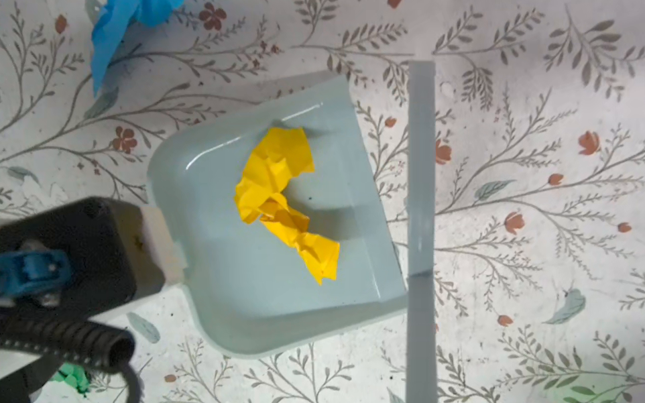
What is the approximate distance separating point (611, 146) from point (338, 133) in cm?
15.2

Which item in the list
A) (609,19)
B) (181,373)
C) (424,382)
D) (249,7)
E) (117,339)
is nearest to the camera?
(424,382)

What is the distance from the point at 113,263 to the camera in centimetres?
15.1

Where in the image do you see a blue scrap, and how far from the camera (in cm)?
(134, 2), 27.2 cm

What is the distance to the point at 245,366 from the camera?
12.20 inches

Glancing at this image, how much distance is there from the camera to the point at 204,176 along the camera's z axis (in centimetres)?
29.0

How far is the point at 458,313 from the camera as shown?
259mm

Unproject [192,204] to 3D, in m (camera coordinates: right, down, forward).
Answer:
(-0.072, 0.003, 0.294)

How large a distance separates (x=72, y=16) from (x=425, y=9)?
20.1 centimetres

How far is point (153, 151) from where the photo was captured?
0.989 ft

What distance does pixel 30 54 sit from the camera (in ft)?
1.030

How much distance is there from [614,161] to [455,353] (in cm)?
14.1

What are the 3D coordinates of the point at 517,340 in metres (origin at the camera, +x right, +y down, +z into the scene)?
(0.118, 0.079, 0.250)

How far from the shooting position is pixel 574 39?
0.216 metres

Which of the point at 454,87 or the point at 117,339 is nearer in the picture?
the point at 117,339

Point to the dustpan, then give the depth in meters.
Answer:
(273, 312), 0.292 meters

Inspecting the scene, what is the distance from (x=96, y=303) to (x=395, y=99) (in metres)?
0.167

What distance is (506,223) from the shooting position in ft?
0.793

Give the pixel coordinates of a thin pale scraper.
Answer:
(421, 188)

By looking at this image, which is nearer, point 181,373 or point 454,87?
point 454,87
